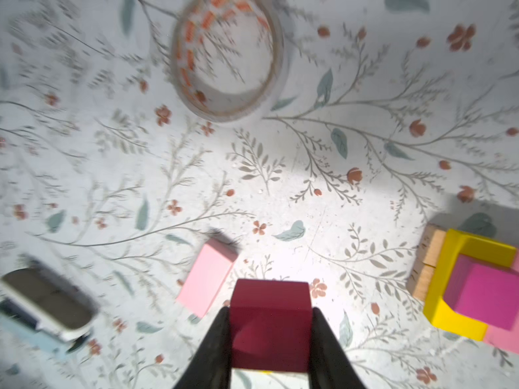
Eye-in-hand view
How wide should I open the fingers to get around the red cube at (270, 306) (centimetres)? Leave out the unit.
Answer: 2.9
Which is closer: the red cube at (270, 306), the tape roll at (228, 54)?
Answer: red cube
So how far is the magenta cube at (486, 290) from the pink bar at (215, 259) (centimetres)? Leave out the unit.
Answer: 17.9
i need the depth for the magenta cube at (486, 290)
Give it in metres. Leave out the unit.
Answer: 0.123
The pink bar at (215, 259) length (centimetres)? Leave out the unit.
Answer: 6.3
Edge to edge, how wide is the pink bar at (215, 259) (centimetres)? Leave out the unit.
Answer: 2.9
